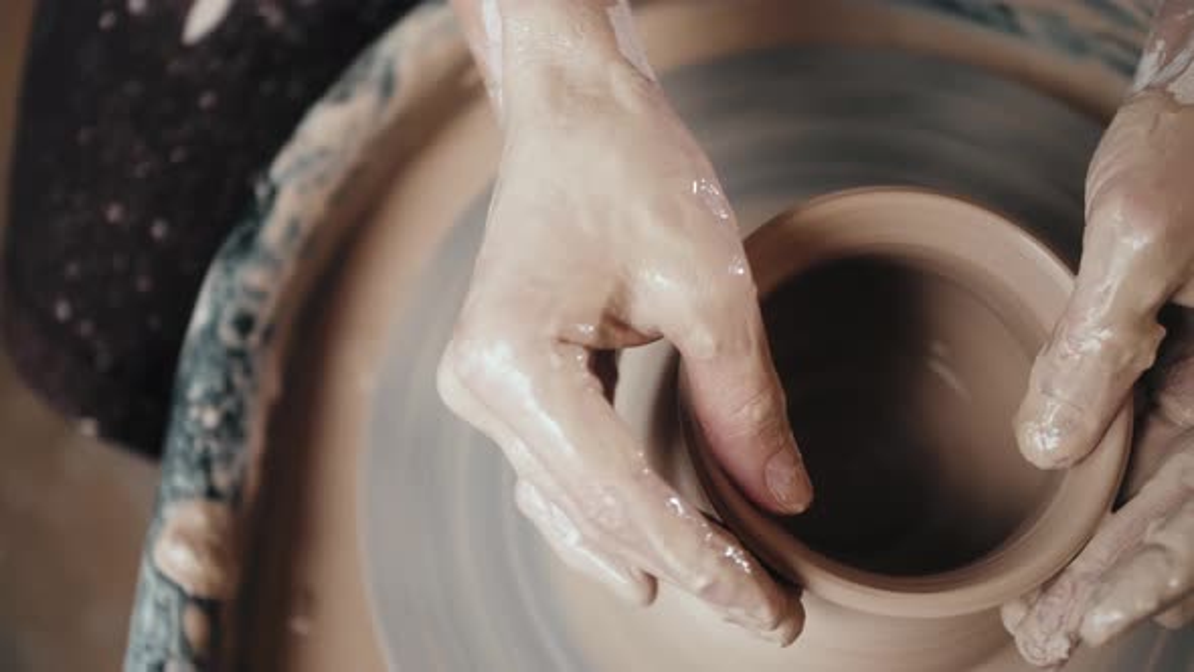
Let's figure out how wide the wet clay pot seen at (x=911, y=407) is. [cm] Format: JSON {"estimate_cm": 15.6}
